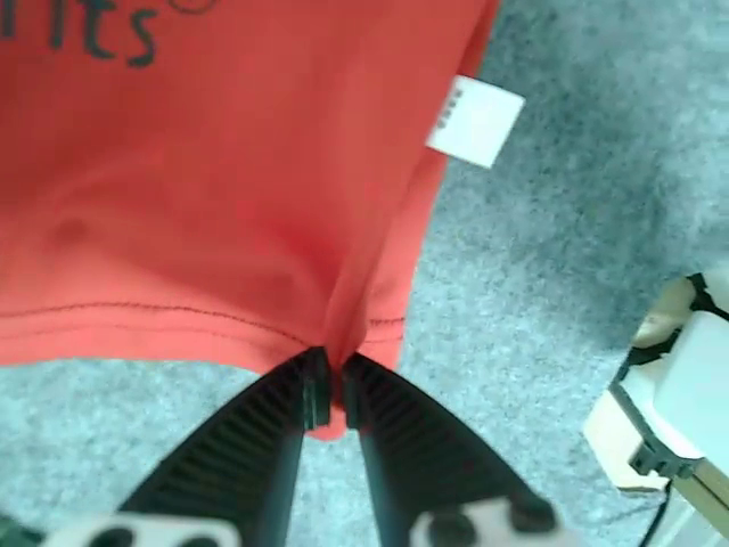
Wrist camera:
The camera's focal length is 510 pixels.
Is it the case that point (501, 21) lies farther from the camera than point (302, 475)? Yes or no?
no
Point (54, 181) vs point (592, 51): is the first one farther from the camera? Yes or no?
no
depth of point (66, 130)
A rough figure will do.
5 inches
which of point (442, 262) and point (105, 266) does the camera see from farther away
point (442, 262)
